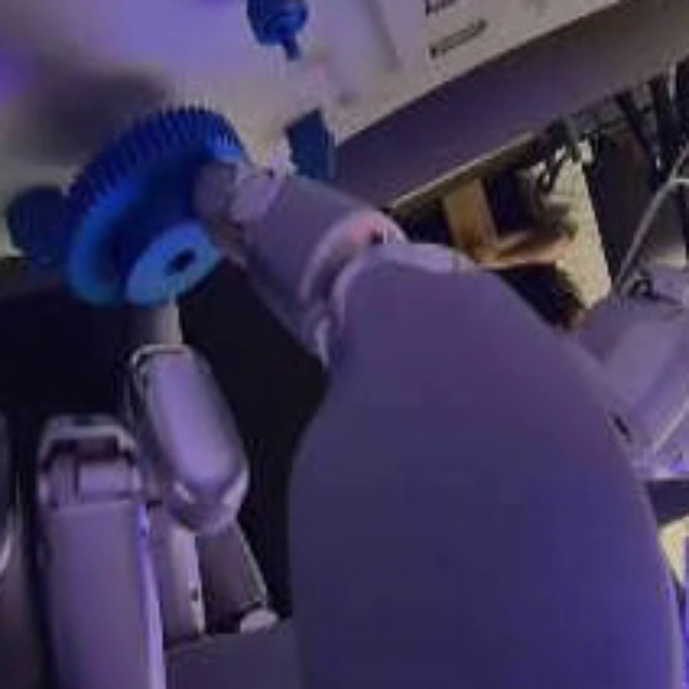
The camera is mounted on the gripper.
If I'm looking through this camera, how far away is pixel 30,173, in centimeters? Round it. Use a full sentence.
Relative to the camera, pixel 30,173 sits at a depth of 12 cm.
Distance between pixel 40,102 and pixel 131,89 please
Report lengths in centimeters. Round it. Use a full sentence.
The direct distance between pixel 40,102 and pixel 131,89 works out to 3 cm.
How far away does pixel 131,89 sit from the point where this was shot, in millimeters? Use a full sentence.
Pixel 131,89 appears at a camera distance of 116 mm.
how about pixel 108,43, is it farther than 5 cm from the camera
yes
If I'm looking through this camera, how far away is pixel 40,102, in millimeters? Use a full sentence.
Pixel 40,102 sits 95 mm from the camera.
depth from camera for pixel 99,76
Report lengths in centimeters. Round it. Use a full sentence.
From the viewpoint of this photo, pixel 99,76 is 10 cm away.
